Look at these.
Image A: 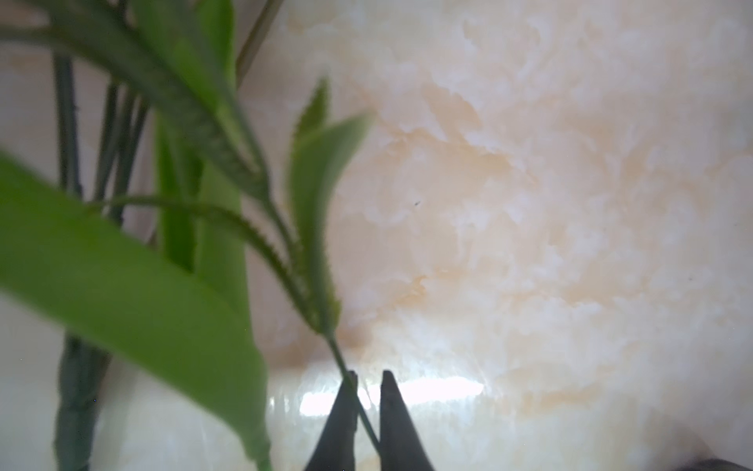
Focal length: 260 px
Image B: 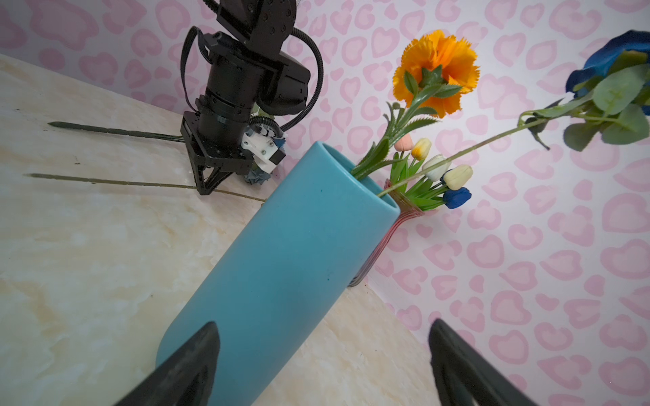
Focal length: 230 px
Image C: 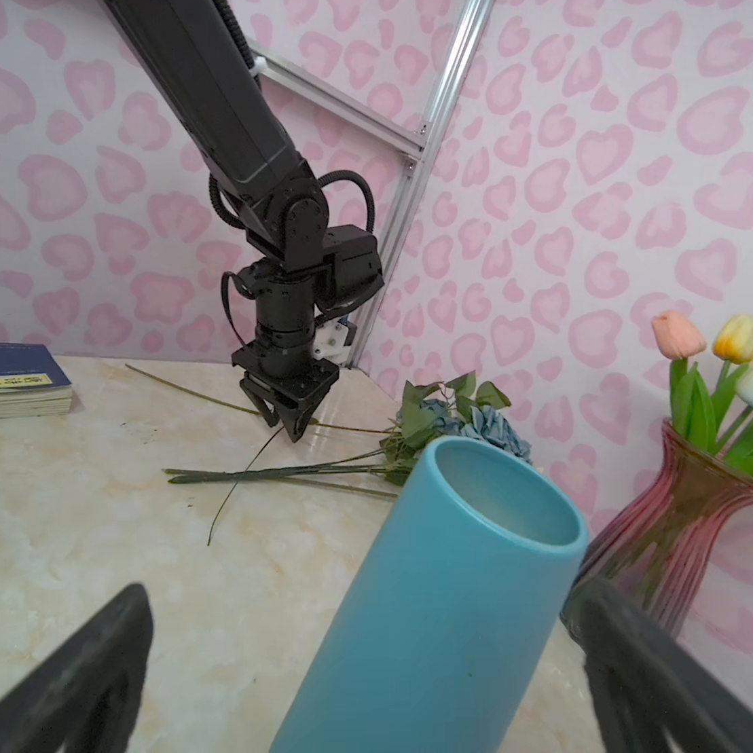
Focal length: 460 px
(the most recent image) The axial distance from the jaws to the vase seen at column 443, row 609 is 0.050 meters.
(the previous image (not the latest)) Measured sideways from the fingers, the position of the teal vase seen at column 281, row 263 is 0.023 meters to the left.
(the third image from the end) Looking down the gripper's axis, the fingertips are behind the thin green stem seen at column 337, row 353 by 0.015 meters.
